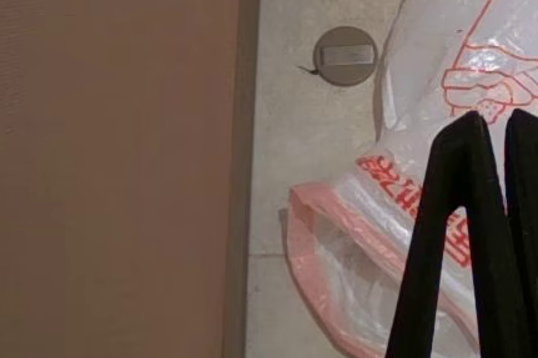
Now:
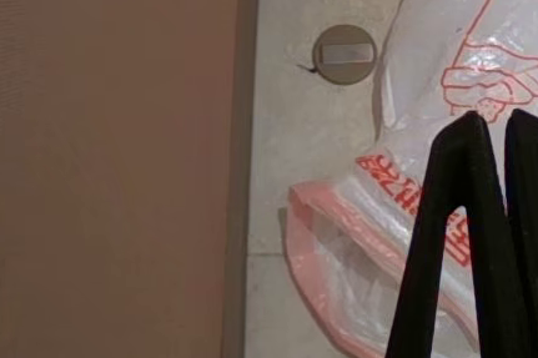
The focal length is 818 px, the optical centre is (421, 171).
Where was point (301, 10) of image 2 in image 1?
[302, 12]
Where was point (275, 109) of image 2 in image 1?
[276, 110]
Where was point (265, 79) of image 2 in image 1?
[266, 80]
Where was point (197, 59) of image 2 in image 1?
[199, 60]
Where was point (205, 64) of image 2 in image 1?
[206, 65]
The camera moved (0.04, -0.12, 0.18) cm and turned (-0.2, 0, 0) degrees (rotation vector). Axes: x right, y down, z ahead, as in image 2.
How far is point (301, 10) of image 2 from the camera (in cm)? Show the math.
Same point in image 1: (302, 12)
Lens distortion: small
With the camera's turn undone = (302, 12) rotated by (0.2, 0, 0) degrees = (302, 9)
Parallax in x = 302 - 301 = 1 px, too small to triangulate
Depth ≈ 74.4 cm
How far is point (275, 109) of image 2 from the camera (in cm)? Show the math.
Same point in image 1: (276, 110)
Lens distortion: small
With the camera's turn undone = (276, 110) rotated by (0.2, 0, 0) degrees = (276, 107)
Parallax in y = 107 - 109 = -2 px, too small to triangulate
Depth ≈ 71.4 cm
